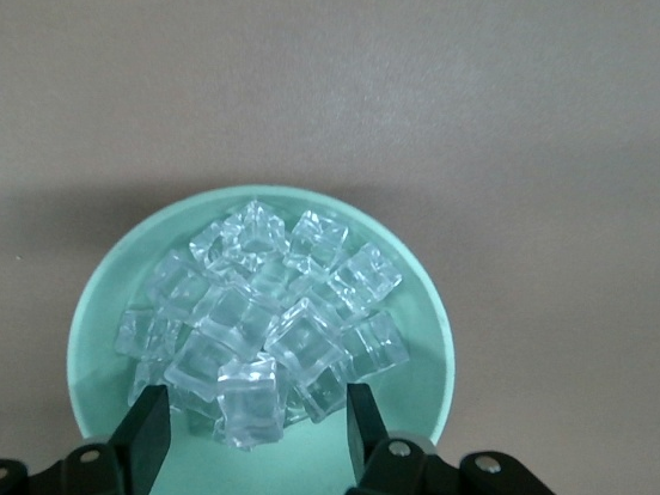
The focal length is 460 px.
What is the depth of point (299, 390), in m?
0.187
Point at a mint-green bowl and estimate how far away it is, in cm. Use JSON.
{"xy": [293, 478], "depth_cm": 18.9}
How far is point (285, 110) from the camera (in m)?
0.197
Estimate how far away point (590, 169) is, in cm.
20.0
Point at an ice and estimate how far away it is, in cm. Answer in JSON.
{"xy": [193, 371], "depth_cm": 18.3}
